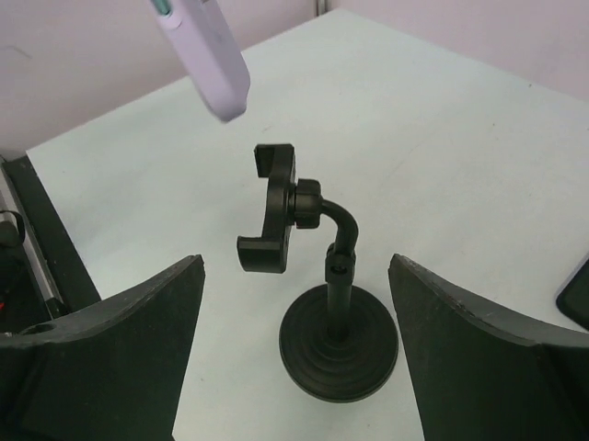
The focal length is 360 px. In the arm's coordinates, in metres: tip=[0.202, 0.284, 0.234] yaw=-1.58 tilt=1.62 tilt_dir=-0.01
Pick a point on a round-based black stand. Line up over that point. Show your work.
Round-based black stand: pixel (344, 371)
Going straight down, the gripper lands at: (323, 407)
Error right in the picture ≈ 0.021 m
Error up in the picture ≈ 0.026 m
Picture right, in the arm's axes = (cos(yaw), sin(yaw)) = (cos(-1.58), sin(-1.58)) = (-0.009, -1.000)
Picture up, in the arm's axes = (-sin(yaw), cos(yaw)) = (1.000, -0.009)
Move = error right × picture right + error up × picture up = 0.021 × (-0.009, -1.000) + 0.026 × (1.000, -0.009) = (0.026, -0.021) m
New position = tip + move = (0.202, 0.284) + (0.026, -0.021) = (0.228, 0.263) m
Length of the move = √(0.026² + (-0.021)²) = 0.033 m
Lined up before the move (within 0.02 m)? 0.033 ≥ 0.02, so no
